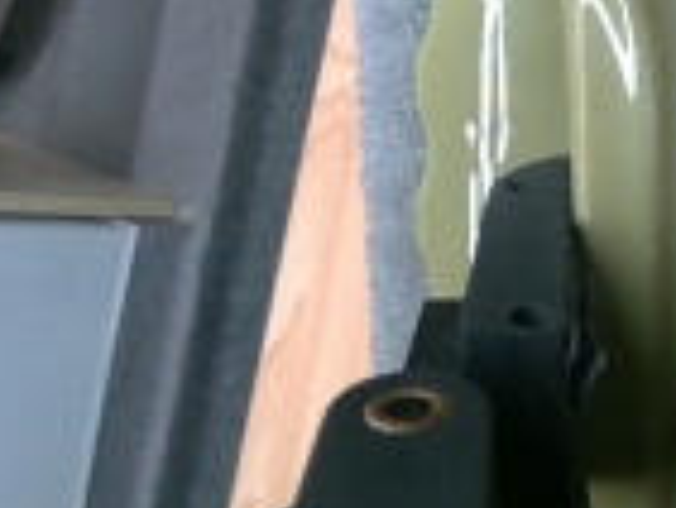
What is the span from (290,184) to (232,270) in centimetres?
15.1

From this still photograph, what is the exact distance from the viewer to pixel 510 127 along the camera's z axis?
10.7 cm

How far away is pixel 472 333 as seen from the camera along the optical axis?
3.02 inches

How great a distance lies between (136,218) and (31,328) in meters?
0.182

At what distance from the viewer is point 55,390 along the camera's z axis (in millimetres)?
1410

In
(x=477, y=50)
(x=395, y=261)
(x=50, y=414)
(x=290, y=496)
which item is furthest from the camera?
(x=50, y=414)

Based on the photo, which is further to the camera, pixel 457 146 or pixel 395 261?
pixel 395 261

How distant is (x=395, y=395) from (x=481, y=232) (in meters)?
0.020

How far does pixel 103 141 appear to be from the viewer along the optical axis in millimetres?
1669

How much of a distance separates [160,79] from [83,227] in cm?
29.0

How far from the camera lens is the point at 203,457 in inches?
58.10

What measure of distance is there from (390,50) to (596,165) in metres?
0.042

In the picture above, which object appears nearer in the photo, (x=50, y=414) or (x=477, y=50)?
(x=477, y=50)

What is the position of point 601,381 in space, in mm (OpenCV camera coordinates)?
(22, 11, 87)

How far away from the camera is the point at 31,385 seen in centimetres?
138.9

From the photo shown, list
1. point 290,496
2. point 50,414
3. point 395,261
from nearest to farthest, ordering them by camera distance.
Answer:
point 395,261, point 290,496, point 50,414

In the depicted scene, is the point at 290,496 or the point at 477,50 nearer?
the point at 477,50

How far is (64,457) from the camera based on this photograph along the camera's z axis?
144.2 centimetres

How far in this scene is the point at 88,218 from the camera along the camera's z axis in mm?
1396

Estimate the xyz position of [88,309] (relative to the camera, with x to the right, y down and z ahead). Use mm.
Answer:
(-299, 66, 1410)

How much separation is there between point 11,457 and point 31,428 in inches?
1.53

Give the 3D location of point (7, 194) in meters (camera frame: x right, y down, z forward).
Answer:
(-0.384, -0.075, 1.366)

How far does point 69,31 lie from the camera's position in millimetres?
1748
